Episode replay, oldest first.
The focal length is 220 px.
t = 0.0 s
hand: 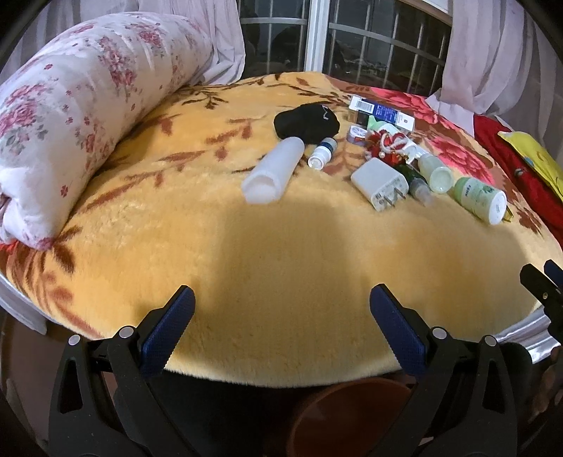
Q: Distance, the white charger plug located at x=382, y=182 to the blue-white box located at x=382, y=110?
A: About 21.2 centimetres.
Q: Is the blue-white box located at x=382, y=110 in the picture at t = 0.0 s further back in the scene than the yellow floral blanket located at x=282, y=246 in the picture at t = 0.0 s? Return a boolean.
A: True
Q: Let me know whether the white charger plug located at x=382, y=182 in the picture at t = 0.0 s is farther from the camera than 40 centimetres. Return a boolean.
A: False
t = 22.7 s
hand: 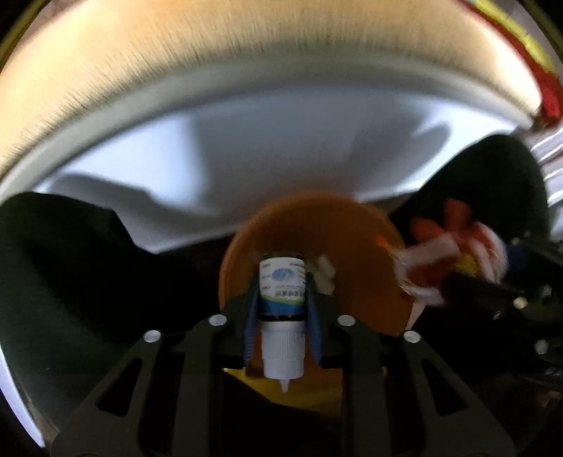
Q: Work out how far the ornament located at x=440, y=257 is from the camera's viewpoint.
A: About 9.1 centimetres.
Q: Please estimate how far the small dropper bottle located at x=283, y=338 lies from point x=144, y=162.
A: About 16.9 centimetres.
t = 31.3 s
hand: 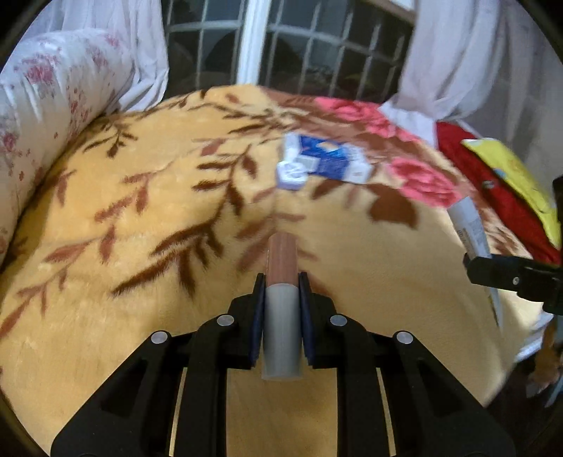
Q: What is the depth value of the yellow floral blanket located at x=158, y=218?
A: About 18.0 centimetres.
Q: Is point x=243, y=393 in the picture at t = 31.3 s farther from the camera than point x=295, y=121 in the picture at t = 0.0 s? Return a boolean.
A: False
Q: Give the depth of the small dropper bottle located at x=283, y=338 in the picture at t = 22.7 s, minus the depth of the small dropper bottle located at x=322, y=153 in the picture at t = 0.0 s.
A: -14.9 centimetres.
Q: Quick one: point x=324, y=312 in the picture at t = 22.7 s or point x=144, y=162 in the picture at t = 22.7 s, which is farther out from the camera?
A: Point x=144, y=162 in the picture at t = 22.7 s.
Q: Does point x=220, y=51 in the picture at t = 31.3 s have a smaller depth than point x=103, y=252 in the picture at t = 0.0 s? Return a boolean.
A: False
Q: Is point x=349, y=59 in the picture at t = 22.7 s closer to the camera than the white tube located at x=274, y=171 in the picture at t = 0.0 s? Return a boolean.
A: True
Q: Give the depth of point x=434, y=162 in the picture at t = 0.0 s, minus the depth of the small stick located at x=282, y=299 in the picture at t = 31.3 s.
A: 13.8 centimetres.
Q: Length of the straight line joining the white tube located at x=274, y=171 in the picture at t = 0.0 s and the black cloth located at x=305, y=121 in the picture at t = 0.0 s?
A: About 13.7 centimetres.
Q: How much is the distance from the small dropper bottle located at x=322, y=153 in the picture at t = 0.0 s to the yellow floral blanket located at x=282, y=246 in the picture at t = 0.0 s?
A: About 14.9 centimetres.
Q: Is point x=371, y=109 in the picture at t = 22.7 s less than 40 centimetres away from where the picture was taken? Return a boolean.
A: True
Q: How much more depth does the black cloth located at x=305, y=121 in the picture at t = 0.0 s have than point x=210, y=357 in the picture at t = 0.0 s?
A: About 14.1 centimetres.
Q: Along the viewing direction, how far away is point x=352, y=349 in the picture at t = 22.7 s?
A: About 6.2 centimetres.
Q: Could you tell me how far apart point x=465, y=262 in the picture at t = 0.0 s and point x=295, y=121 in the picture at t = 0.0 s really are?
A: About 24.2 centimetres.
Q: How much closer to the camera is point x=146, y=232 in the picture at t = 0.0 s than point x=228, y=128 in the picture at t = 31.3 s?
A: 19.8 centimetres.
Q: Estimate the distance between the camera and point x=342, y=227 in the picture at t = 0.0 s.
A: About 15.9 centimetres.
